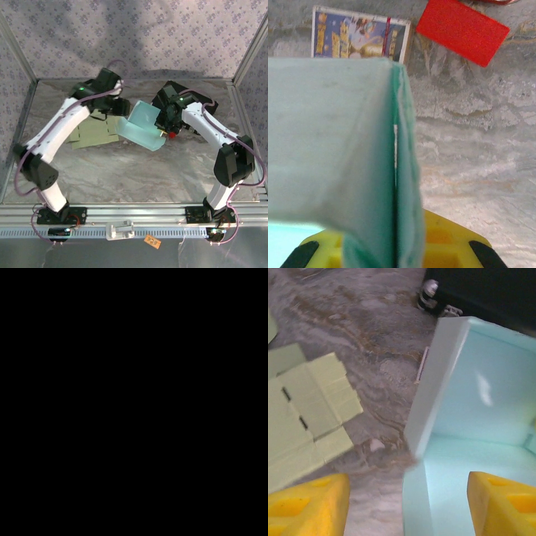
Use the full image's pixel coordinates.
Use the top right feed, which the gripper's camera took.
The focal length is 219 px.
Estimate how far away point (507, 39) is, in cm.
17.4
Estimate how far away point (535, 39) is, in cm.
16.9
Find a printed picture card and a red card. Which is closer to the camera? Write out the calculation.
Printed picture card: at (358, 39), depth: about 18.6 cm
Red card: at (461, 31), depth: about 15.4 cm
Compare the depths: 15.4 < 18.6
Closer to the camera: red card
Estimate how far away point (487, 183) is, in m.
0.219
